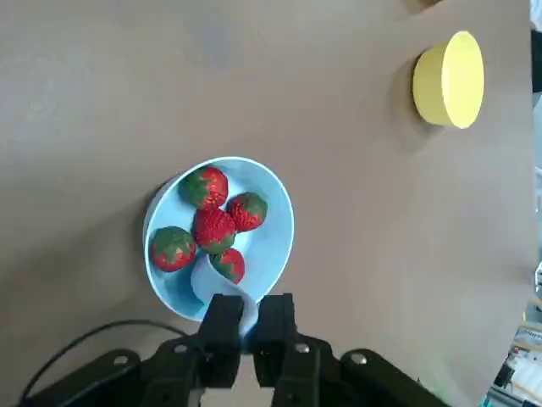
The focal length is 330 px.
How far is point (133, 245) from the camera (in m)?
0.240
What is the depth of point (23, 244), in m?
0.200
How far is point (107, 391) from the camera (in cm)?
8.8
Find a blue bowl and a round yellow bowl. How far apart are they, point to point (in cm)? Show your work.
Blue bowl: pixel (264, 246), depth ≈ 27.9 cm
Round yellow bowl: pixel (439, 89), depth ≈ 38.9 cm
Offset in the image plane ≈ 27.0 cm
Depth offset = 38.9 − 27.9 = 11.0 cm
Straight-line distance = √(offset in the image plane² + depth offset²) = √(27.0² + 11.0²) = 29.2 cm
